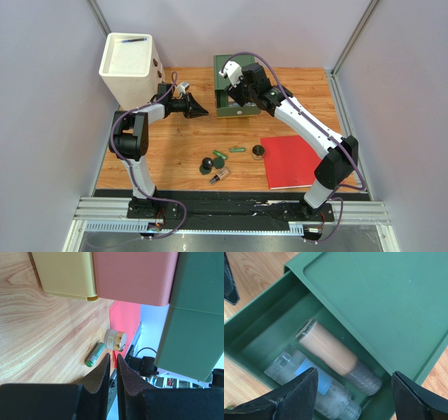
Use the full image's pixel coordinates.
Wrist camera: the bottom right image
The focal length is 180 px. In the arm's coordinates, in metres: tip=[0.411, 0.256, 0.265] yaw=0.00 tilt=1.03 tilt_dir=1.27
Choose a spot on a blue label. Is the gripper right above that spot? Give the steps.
Blue label: at (325, 383)
Going straight down, the gripper lands at: (340, 372)
Error right in the picture: about -0.007 m
Error up in the picture: about -0.013 m
Picture right, in the arm's axes = (cos(yaw), sin(yaw)) = (cos(0.00), sin(0.00)) = (1.000, 0.000)
Picture up, in the arm's axes = (-sin(yaw), cos(yaw)) = (0.000, 1.000)
Move = error right * picture right + error up * picture up = -0.007 * (1.000, 0.000) + (-0.013) * (0.000, 1.000) = (-0.007, -0.013) m
Target = tip + move = (0.411, 0.256) + (-0.007, -0.013) = (0.404, 0.243) m
Length of the move = sqrt((-0.007)^2 + (-0.013)^2) = 0.015 m
Lined up (within 0.02 m)? 0.015 < 0.02, so yes
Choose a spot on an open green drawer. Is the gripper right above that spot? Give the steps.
Open green drawer: at (259, 332)
Going straight down, the gripper lands at: (340, 372)
Error right in the picture: about -0.077 m
Error up in the picture: about 0.046 m
Picture right, in the arm's axes = (cos(yaw), sin(yaw)) = (cos(0.00), sin(0.00)) = (1.000, 0.000)
Picture up, in the arm's axes = (-sin(yaw), cos(yaw)) = (0.000, 1.000)
Move = error right * picture right + error up * picture up = -0.077 * (1.000, 0.000) + 0.046 * (0.000, 1.000) = (-0.077, 0.046) m
Target = tip + move = (0.411, 0.256) + (-0.077, 0.046) = (0.334, 0.302) m
Length of the move = sqrt((-0.077)^2 + 0.046^2) = 0.090 m
Lined up (within 0.02 m)? 0.090 >= 0.02, so no
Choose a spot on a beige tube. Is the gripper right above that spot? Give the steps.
Beige tube: at (332, 351)
Going straight down, the gripper lands at: (340, 372)
Error right in the picture: about -0.001 m
Error up in the picture: about 0.024 m
Picture right, in the arm's axes = (cos(yaw), sin(yaw)) = (cos(0.00), sin(0.00)) = (1.000, 0.000)
Picture up, in the arm's axes = (-sin(yaw), cos(yaw)) = (0.000, 1.000)
Move = error right * picture right + error up * picture up = -0.001 * (1.000, 0.000) + 0.024 * (0.000, 1.000) = (-0.001, 0.024) m
Target = tip + move = (0.411, 0.256) + (-0.001, 0.024) = (0.410, 0.280) m
Length of the move = sqrt((-0.001)^2 + 0.024^2) = 0.024 m
Lined up (within 0.02 m)? 0.024 >= 0.02, so no
